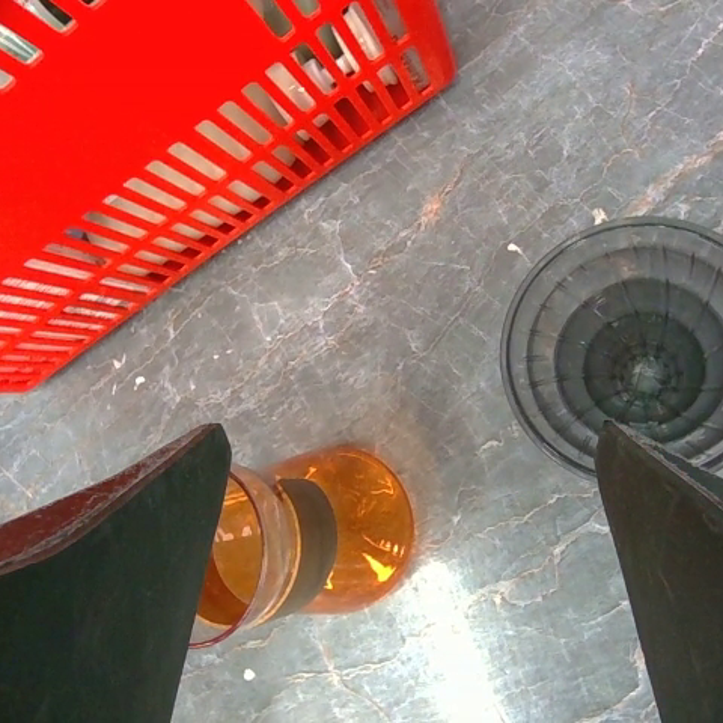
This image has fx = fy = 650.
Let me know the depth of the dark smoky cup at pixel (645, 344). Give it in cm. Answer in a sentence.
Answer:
I'd say 31.0 centimeters.
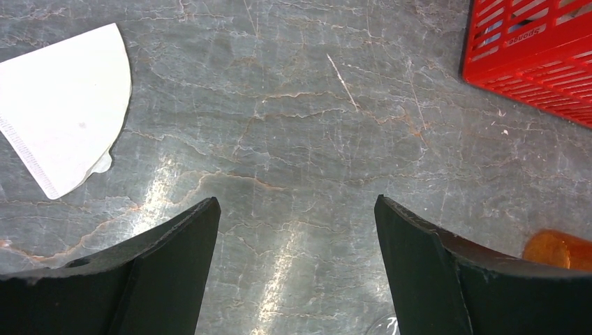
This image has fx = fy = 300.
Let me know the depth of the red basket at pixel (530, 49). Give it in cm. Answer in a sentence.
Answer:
I'd say 26.9 centimeters.
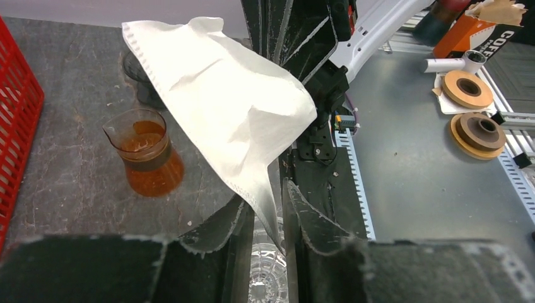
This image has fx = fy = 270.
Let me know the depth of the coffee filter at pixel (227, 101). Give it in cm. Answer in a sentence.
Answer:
I'd say 12.6 centimeters.
